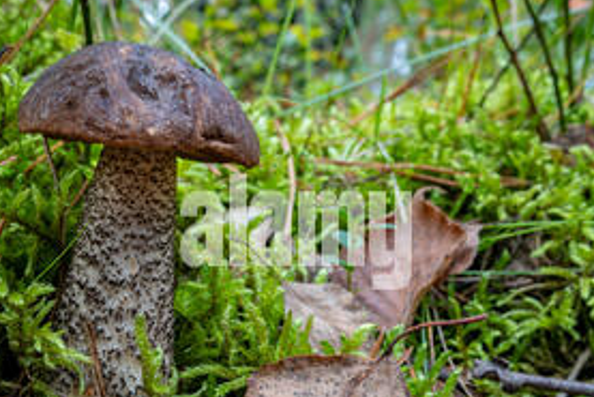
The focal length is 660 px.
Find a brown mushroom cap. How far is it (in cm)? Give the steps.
Pixel: (140, 106)
Endpoints: (33, 86), (251, 125)
Apparent span = √((251 − 33)² + (125 − 86)²) = 221 px
Physical span ≈ 5.1 cm
Distance from the camera = focal length × physical span / apparent span = 660 × 5.1 / 221 = 15.2 cm
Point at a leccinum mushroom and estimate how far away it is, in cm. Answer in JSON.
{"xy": [125, 211], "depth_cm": 17.7}
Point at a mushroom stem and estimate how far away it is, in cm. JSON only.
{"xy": [119, 297], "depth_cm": 17.6}
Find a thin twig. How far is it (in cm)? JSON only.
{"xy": [509, 48], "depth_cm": 26.6}
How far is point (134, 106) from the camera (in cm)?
14.8
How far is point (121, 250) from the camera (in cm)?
17.7
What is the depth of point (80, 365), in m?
0.172
